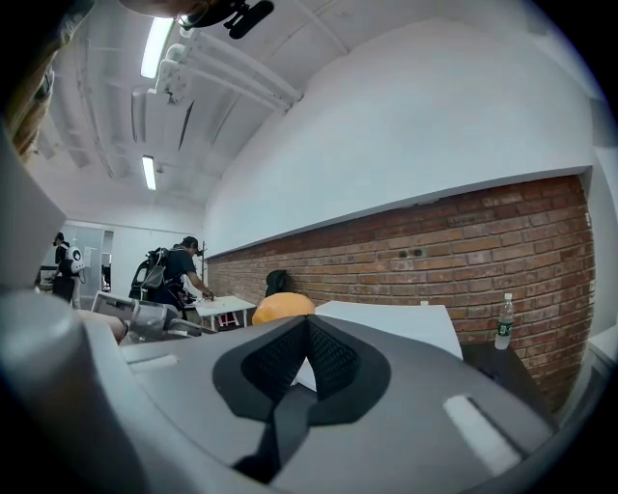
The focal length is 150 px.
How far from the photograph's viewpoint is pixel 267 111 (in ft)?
4.88

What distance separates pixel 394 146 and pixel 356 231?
1.627 feet

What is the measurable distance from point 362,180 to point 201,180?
368.5 centimetres

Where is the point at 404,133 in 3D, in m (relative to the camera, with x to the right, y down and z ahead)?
(0.460, -0.531, 0.527)

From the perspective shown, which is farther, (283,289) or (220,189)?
(220,189)

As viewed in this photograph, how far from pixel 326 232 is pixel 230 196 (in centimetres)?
190.1

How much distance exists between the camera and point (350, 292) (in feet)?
2.71

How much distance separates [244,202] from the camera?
64.32 inches

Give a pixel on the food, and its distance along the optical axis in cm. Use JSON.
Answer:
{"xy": [282, 307], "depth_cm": 18.6}

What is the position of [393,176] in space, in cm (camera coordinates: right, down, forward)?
(38.5, -30.7, 57.3)

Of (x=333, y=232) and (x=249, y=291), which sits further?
(x=249, y=291)

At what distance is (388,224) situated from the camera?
2.321 ft

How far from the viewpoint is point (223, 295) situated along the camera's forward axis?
2.41m

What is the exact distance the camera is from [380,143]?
60.8 cm

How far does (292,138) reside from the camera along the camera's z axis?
3.656ft

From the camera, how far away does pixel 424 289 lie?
0.56 meters

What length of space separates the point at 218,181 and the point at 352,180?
11.107ft

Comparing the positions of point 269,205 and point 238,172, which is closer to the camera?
point 269,205
